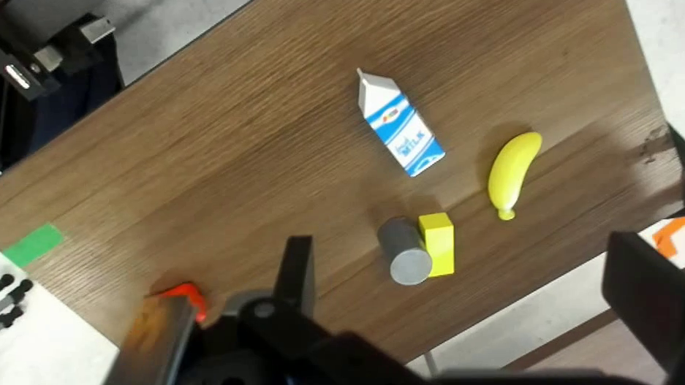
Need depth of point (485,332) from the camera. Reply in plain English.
As far as I can tell, point (485,332) is 162.2 centimeters from the camera.
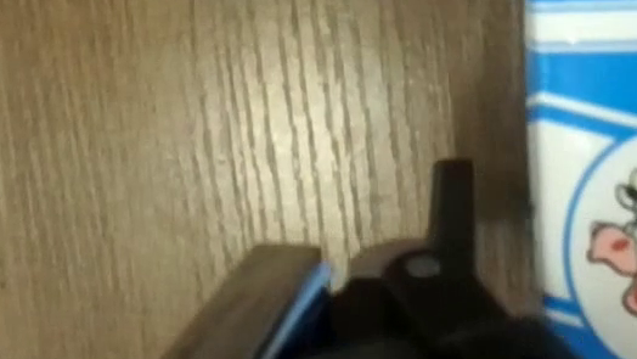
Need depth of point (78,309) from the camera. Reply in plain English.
As far as I can tell, point (78,309) is 21.4 centimeters from the camera.
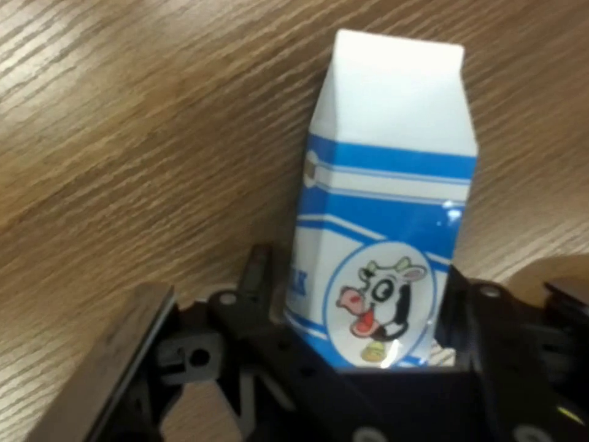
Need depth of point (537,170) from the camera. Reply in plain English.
As far as I can tell, point (537,170) is 17.4 centimeters from the camera.
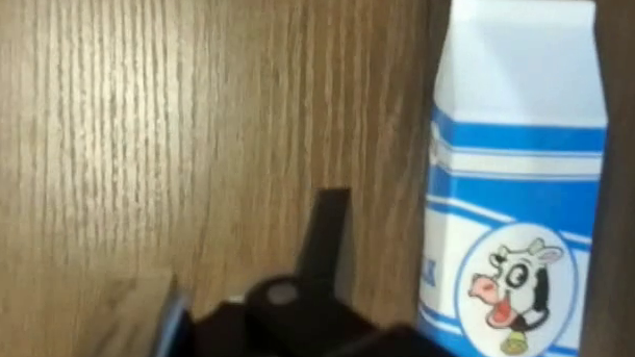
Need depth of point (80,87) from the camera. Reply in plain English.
As far as I can tell, point (80,87) is 24.0 centimeters from the camera.
